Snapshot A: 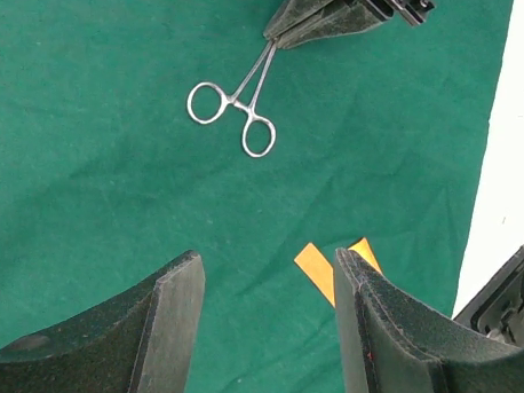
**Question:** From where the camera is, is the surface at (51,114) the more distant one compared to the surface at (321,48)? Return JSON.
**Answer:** {"value": false}

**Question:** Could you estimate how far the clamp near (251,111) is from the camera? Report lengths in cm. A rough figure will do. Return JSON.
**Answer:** {"value_cm": 31}

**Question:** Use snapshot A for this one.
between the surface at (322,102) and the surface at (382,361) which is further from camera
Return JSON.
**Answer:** {"value": "surface at (322,102)"}

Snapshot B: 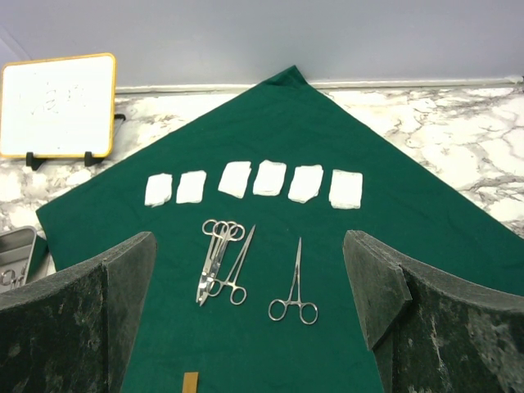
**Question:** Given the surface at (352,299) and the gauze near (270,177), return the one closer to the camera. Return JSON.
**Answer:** {"value": "surface at (352,299)"}

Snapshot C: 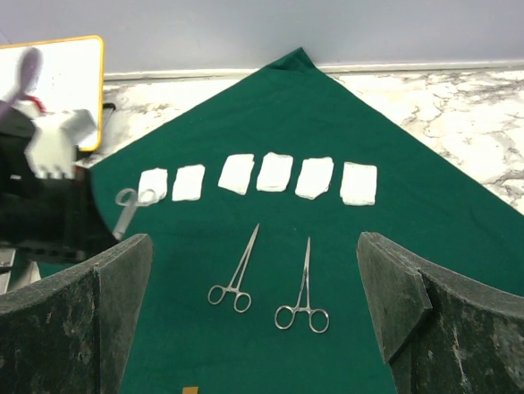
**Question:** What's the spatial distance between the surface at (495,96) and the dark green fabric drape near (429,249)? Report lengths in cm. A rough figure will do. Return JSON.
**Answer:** {"value_cm": 31}

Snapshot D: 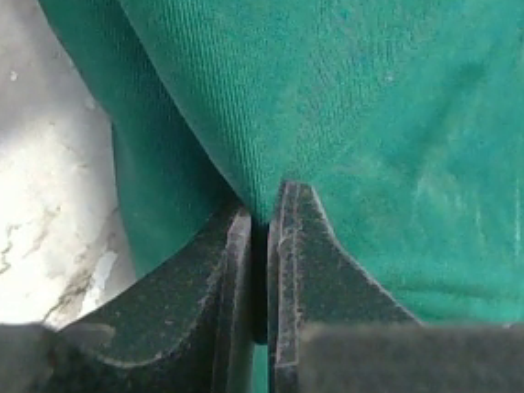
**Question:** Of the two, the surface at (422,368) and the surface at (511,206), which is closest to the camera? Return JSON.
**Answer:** {"value": "surface at (422,368)"}

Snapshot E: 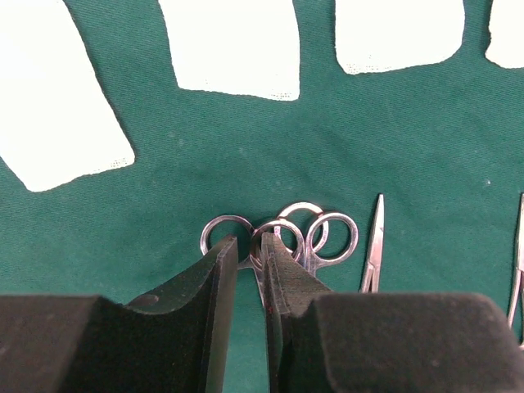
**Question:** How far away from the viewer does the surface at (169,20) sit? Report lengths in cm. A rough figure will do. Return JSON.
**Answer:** {"value_cm": 12}

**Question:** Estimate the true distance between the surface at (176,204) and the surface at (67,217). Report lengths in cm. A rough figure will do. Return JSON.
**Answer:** {"value_cm": 5}

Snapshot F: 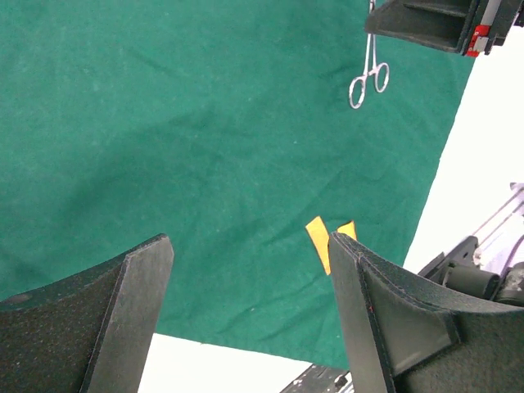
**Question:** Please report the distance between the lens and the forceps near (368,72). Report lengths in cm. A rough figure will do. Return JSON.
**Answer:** {"value_cm": 34}

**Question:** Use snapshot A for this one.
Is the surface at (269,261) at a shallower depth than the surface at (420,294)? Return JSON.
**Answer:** {"value": true}

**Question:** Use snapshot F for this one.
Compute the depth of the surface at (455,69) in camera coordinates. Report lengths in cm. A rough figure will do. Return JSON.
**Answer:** {"value_cm": 44}

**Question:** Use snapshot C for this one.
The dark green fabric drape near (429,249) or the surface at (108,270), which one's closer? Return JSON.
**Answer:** {"value": "surface at (108,270)"}

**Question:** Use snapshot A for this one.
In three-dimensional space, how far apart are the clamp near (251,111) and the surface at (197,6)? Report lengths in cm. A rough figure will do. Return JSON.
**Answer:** {"value_cm": 8}

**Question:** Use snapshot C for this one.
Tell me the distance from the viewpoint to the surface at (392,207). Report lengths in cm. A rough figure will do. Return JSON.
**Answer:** {"value_cm": 48}

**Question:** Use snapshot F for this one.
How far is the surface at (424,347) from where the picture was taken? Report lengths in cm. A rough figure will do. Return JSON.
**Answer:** {"value_cm": 6}

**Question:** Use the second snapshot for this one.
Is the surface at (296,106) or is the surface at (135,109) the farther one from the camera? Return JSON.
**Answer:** {"value": "surface at (135,109)"}

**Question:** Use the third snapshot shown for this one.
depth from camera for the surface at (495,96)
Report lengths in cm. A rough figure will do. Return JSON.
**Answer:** {"value_cm": 56}

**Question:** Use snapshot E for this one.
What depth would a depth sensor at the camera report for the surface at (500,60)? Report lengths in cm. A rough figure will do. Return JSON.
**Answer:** {"value_cm": 13}

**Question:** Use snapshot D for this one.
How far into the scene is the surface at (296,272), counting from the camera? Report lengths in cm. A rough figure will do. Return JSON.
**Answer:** {"value_cm": 10}

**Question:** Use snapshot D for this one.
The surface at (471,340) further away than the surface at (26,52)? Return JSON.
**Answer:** {"value": false}

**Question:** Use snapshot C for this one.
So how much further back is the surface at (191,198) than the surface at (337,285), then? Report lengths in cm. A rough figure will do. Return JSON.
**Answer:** {"value_cm": 12}

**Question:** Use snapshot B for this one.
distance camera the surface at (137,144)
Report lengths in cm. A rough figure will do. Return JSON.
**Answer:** {"value_cm": 69}

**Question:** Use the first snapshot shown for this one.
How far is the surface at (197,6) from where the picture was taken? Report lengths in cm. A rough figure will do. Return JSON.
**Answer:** {"value_cm": 29}

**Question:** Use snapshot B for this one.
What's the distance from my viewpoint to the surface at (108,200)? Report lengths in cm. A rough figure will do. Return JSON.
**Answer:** {"value_cm": 60}

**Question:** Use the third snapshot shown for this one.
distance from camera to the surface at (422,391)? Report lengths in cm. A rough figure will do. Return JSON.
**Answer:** {"value_cm": 9}

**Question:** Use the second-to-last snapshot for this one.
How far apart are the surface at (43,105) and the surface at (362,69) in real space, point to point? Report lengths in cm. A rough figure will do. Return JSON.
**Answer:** {"value_cm": 13}

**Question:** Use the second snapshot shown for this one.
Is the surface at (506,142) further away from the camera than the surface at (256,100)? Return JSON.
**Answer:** {"value": false}

